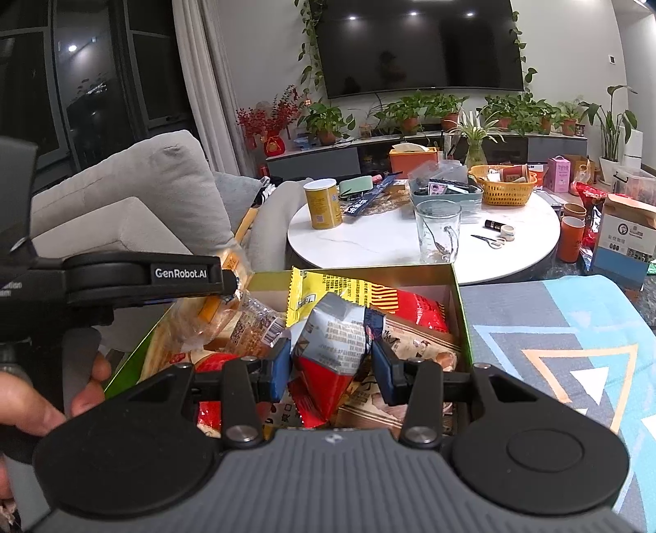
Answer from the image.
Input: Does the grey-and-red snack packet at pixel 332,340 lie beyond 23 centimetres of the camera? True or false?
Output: False
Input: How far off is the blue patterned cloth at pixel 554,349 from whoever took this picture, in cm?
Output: ~22.4 centimetres
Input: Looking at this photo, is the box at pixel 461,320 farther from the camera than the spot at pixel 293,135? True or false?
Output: False
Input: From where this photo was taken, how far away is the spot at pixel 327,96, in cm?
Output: ~200.6 centimetres
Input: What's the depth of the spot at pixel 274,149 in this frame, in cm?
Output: ~214.0 centimetres
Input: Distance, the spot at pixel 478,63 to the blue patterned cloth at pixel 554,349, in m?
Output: ~2.393 metres
